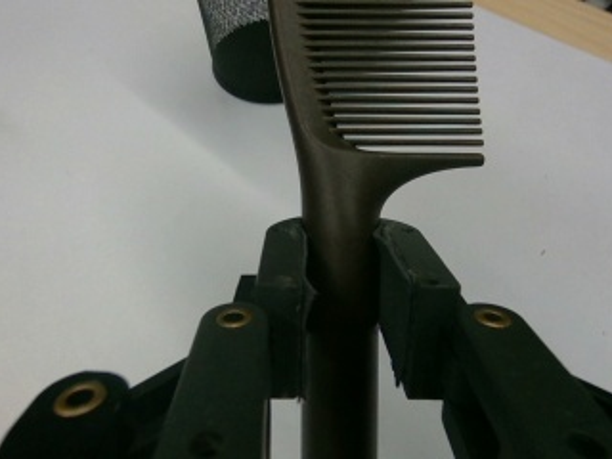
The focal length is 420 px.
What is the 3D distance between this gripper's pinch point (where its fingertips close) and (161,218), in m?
0.146

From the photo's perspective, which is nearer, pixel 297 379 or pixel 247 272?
pixel 297 379

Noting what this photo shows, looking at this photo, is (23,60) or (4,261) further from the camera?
(23,60)

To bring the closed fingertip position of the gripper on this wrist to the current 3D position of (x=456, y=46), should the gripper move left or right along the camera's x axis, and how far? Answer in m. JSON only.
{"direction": "right", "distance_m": 0.026}

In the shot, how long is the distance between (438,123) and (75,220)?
0.209 metres

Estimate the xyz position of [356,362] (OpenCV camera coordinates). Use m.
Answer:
(0.011, 0.028, 0.088)

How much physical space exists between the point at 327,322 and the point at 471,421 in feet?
0.110

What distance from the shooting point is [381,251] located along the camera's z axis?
3.49 inches

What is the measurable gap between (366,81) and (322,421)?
0.074 m

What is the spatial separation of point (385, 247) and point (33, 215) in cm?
22.3

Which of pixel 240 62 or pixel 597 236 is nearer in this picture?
pixel 597 236

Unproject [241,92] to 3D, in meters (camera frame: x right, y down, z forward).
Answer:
(-0.041, -0.088, 0.268)

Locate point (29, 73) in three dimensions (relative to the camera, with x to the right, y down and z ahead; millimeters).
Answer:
(-194, -110, 290)

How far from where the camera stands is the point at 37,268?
0.705 feet

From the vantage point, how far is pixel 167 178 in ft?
0.794

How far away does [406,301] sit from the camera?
0.073 m

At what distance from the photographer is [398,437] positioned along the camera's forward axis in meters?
0.174

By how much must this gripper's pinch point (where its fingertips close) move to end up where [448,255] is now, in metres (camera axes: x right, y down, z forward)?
(0.065, 0.007, 0.102)

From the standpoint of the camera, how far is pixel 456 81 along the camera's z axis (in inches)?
3.70

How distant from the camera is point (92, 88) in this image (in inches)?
11.05

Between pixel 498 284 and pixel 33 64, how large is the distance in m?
0.337

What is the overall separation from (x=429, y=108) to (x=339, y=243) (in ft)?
0.119

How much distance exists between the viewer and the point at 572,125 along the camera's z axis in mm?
257

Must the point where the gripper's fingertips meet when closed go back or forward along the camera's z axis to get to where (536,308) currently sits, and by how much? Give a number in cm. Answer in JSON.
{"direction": "forward", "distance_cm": 8.7}

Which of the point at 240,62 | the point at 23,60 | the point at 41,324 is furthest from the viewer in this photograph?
the point at 23,60

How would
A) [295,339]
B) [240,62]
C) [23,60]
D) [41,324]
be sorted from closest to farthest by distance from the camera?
[295,339] < [41,324] < [240,62] < [23,60]

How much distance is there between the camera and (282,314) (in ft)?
0.239
